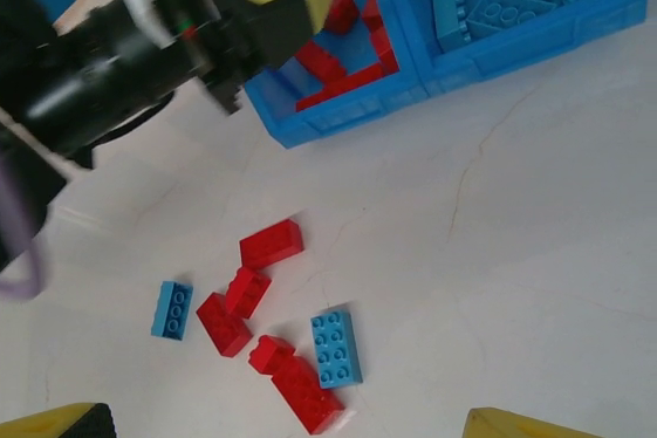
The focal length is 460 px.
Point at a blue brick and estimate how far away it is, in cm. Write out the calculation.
Pixel: (335, 349)
Opposite edges: (328, 313), (341, 385)
Size in the image = √((341 − 328)² + (385 − 313)²) = 73 px
Actual size ≈ 6.3 cm
Distance = focal length × actual size / size in the image = 460 × 6.3 / 73 = 39.7 cm
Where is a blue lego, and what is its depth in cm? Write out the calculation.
Pixel: (450, 13)
Opposite edges: (435, 17), (465, 13)
Size in the image = √((465 − 435)² + (17 − 13)²) = 30 px
Actual size ≈ 2.5 cm
Distance = focal length × actual size / size in the image = 460 × 2.5 / 30 = 38.3 cm
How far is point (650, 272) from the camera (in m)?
0.302
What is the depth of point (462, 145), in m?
0.400
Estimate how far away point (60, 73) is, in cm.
24.7
